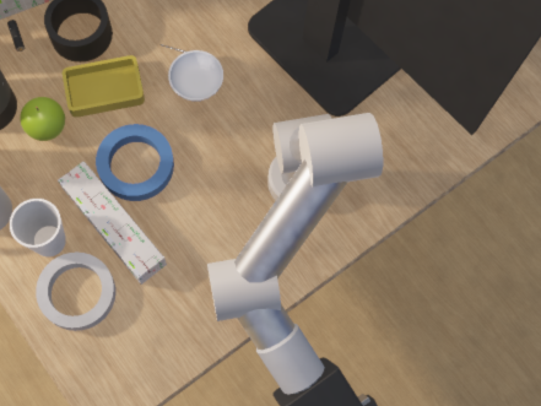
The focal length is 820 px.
Input: Estimate how far from the lens the surface at (x=111, y=290) is.
(A) 63.1 cm (B) 113.6 cm
Output: B
Input: Estimate how far from the lens the surface at (x=158, y=174) is.
(A) 119.4 cm (B) 65.3 cm
Output: A
Input: Estimate how far from the lens the surface at (x=510, y=111) is.
(A) 266.7 cm (B) 557.4 cm (C) 127.6 cm (D) 61.0 cm
Output: C
Input: Estimate how far from the lens the surface at (x=144, y=254) is.
(A) 113.9 cm (B) 247.0 cm (C) 52.5 cm
Output: A
Input: Estimate how far from the lens the surface at (x=70, y=329) is.
(A) 159.4 cm (B) 112.9 cm
Output: B
Input: Estimate how far from the lens the surface at (x=488, y=172) is.
(A) 195.5 cm (B) 104.9 cm
Output: A
Input: How far does the camera sit from the surface at (x=474, y=124)?
(A) 111.4 cm (B) 69.2 cm
Output: A
